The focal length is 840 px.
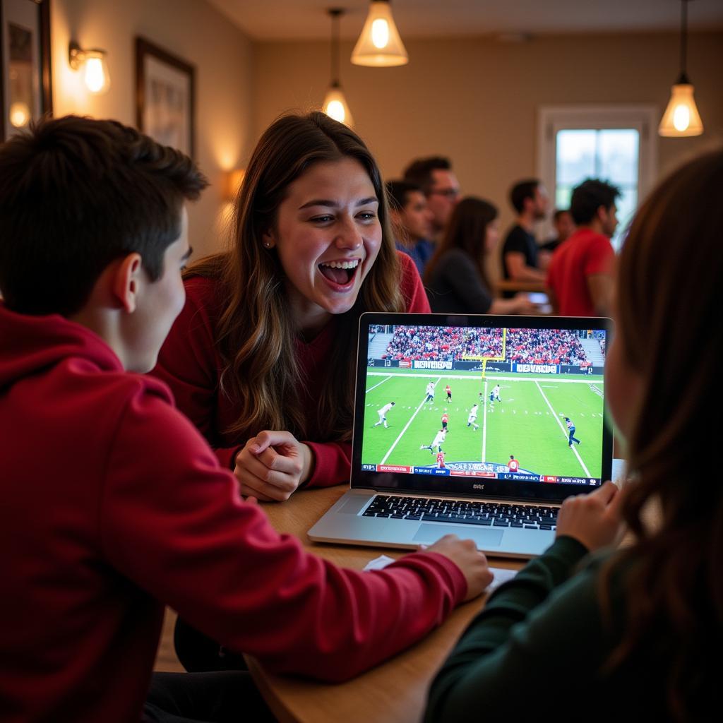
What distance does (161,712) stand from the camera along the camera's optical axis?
103 cm

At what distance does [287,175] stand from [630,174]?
6.09 metres

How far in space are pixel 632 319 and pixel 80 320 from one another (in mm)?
567

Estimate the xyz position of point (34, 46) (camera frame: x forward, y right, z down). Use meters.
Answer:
(3.72, -1.46, -1.40)

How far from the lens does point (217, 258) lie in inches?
66.2

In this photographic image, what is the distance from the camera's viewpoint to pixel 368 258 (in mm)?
1611

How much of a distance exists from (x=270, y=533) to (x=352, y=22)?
6374 mm

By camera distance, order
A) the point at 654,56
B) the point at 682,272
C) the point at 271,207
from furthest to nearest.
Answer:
the point at 654,56
the point at 271,207
the point at 682,272

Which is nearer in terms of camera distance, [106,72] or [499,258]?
[106,72]

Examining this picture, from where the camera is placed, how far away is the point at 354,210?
5.15 ft

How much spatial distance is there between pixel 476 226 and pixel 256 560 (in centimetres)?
335

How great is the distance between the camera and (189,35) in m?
5.64

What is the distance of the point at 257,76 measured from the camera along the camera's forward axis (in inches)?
283

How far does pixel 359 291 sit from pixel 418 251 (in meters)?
2.94

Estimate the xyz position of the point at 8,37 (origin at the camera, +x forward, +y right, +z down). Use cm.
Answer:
(349, -148, -135)

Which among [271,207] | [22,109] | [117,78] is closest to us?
[271,207]

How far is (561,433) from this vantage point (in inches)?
49.2

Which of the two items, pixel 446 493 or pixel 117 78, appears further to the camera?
pixel 117 78

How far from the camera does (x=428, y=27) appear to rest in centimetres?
660

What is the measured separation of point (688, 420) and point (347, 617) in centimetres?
39

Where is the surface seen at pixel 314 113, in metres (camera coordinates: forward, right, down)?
(1.66, -0.09, -0.49)

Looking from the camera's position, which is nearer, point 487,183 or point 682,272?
point 682,272

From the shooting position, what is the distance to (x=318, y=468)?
1380mm
